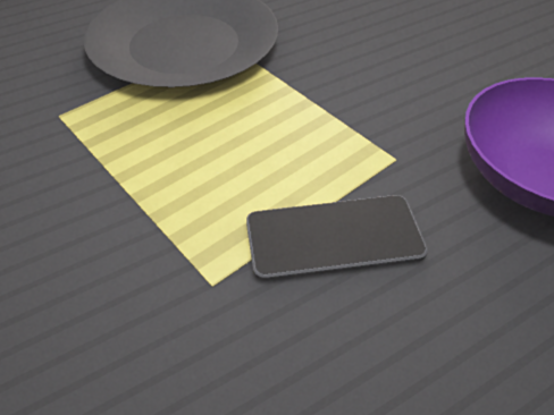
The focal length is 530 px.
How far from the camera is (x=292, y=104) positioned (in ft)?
1.943

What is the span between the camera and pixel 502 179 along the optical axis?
1.484ft

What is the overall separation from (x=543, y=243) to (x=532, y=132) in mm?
143

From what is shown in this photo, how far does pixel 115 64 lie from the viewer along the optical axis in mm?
619

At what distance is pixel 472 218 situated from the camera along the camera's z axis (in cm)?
48.6

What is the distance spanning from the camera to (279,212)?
0.477 m

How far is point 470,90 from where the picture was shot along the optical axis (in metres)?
0.613

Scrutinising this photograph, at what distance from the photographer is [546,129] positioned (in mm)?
551

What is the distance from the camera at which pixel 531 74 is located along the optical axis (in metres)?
0.634

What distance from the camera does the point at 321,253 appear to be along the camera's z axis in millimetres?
447

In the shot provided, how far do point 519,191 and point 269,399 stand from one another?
26.7cm

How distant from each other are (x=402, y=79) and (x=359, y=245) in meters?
0.265

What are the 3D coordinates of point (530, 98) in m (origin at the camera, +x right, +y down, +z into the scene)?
(0.265, -0.115, 0.550)

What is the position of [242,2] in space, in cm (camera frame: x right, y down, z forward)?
(-4.7, -27.9, 70.9)

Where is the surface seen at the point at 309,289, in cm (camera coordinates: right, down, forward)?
(2.7, 6.8, 43.5)
